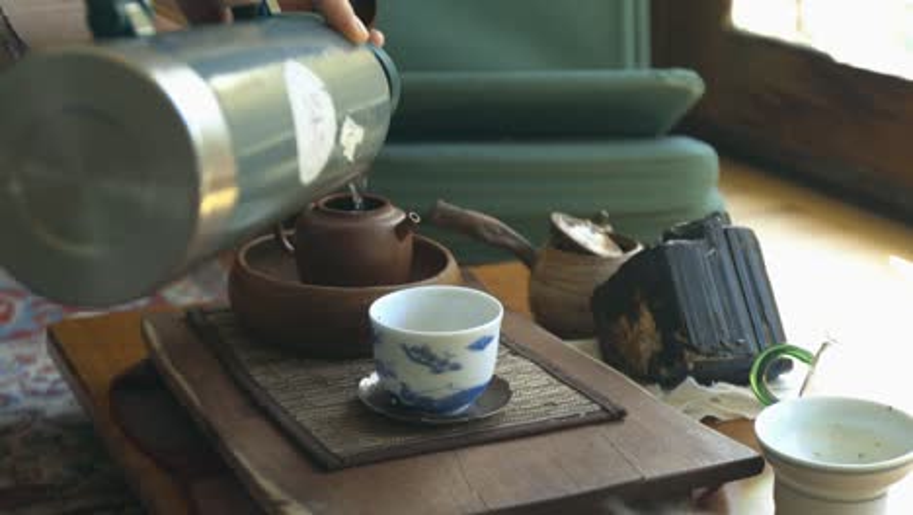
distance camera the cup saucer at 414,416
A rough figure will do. 114 cm.
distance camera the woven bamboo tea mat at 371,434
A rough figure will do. 112 cm.
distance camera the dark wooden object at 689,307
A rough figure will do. 124 cm.
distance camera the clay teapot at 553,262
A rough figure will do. 135 cm.
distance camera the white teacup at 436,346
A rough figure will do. 112 cm.
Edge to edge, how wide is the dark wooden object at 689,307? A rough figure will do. 11 cm.
